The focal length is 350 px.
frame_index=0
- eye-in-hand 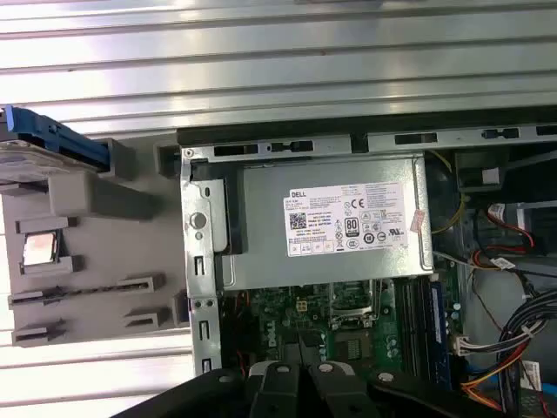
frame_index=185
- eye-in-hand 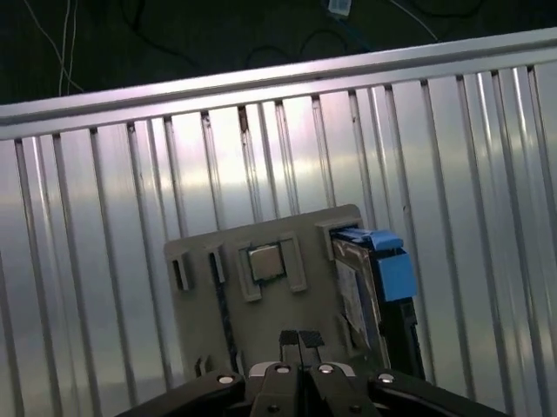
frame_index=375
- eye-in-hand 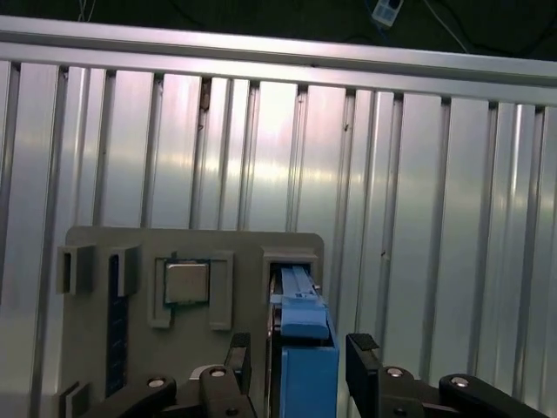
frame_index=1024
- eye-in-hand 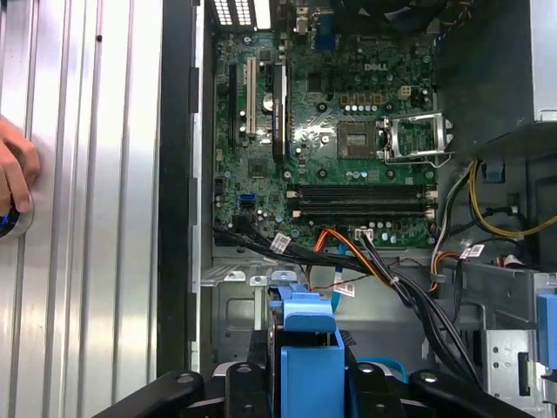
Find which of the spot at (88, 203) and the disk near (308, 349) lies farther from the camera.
the spot at (88, 203)
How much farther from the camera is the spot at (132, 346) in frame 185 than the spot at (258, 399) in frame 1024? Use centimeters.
26.9 centimeters
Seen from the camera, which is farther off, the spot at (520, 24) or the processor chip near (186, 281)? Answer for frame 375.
the spot at (520, 24)
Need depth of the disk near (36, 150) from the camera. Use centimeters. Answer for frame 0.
approx. 24.2 centimeters
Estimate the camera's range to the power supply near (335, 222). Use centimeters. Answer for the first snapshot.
approx. 22.0 centimeters
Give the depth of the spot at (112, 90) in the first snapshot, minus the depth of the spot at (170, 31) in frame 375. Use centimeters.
9.5 centimeters
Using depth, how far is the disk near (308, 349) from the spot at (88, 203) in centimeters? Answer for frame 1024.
approx. 38.2 centimeters
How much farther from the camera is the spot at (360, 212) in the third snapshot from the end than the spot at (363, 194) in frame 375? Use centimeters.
8.2 centimeters
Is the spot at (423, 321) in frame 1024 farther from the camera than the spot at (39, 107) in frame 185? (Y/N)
N
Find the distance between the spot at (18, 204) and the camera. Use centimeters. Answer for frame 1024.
approx. 37.8 centimeters
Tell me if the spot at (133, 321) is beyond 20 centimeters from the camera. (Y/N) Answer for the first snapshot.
Y
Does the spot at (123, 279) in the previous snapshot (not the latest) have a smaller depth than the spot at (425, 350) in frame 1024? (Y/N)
Y
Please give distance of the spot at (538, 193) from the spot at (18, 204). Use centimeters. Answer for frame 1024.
approx. 57.2 centimeters
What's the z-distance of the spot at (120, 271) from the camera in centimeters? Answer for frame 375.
approx. 25.3 centimeters
